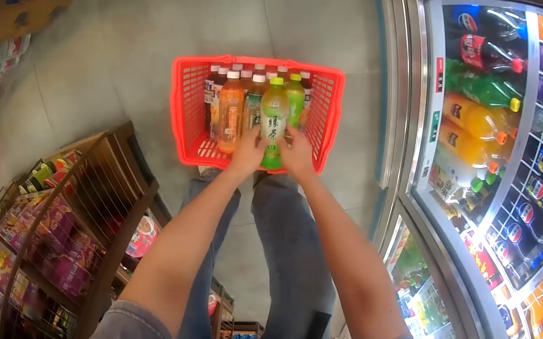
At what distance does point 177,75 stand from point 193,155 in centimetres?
23.6

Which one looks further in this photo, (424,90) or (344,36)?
(344,36)

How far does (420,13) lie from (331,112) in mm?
364

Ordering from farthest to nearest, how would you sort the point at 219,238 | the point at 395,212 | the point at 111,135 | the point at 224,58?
the point at 395,212, the point at 111,135, the point at 219,238, the point at 224,58

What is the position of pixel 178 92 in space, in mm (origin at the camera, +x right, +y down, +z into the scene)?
(-225, -184, 468)

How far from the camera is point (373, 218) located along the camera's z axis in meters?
0.991

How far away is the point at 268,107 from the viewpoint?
0.469m

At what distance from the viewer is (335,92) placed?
1.519 feet

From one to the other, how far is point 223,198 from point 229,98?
26.3 cm

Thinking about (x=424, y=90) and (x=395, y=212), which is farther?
(x=395, y=212)

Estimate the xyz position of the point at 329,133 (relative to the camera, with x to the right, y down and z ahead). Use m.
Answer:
(0.144, -0.090, 0.520)

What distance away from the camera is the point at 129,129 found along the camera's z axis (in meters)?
0.690

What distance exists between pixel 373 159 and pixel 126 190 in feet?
3.129

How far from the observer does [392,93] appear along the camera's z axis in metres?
0.577

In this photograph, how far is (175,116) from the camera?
0.495 metres

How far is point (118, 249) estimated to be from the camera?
542 millimetres

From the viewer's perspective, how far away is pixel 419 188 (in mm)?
625

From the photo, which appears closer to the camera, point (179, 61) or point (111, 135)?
point (179, 61)

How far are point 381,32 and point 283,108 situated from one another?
0.420 meters

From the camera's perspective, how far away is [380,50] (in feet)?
1.865

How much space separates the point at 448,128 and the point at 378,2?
43.2 centimetres

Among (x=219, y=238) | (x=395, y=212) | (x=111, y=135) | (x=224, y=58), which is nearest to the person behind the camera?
(x=224, y=58)

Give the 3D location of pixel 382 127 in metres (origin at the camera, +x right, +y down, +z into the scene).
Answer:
(0.388, -0.146, 0.680)
